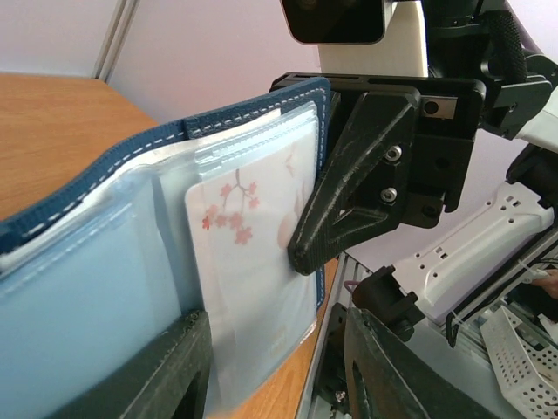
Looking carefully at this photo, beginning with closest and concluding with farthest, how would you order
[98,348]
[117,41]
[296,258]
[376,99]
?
[98,348] → [296,258] → [376,99] → [117,41]

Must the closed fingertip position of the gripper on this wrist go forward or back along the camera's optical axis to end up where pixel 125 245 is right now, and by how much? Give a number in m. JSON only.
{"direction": "back", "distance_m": 0.026}

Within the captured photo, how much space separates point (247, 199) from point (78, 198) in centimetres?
4.1

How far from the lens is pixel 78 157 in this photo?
535 millimetres

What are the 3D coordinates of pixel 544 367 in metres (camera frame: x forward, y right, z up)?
(0.835, 0.661, -0.394)

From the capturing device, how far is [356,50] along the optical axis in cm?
15.7

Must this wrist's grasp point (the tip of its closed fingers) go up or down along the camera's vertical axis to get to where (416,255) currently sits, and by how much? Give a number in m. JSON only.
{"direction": "down", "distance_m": 0.031}

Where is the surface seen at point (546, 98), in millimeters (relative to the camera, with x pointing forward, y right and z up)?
(224, 179, 72)

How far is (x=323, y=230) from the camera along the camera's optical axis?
0.388 feet

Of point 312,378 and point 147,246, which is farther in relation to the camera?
point 312,378

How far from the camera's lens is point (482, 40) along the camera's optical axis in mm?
212

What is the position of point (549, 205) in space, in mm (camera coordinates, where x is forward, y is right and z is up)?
(394, 319, 2)

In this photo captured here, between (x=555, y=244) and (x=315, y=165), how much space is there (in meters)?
0.752

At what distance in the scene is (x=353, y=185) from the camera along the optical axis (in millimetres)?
127

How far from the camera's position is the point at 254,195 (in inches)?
3.69

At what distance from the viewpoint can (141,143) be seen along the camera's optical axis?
0.239ft

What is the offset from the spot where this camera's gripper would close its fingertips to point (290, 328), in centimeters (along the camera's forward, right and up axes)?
(3.4, 0.5, -1.2)

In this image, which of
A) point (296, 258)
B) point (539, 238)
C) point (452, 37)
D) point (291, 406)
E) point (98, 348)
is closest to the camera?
point (98, 348)

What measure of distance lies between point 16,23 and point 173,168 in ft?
2.432

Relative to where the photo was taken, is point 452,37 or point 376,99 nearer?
point 376,99

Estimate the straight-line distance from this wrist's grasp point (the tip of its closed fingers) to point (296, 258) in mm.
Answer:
26

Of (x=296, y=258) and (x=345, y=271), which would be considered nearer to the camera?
(x=296, y=258)

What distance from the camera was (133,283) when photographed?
7.3cm

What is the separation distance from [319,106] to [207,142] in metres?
0.045

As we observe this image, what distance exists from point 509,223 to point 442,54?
28.2cm

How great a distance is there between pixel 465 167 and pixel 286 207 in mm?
99

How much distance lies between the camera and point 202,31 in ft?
2.401
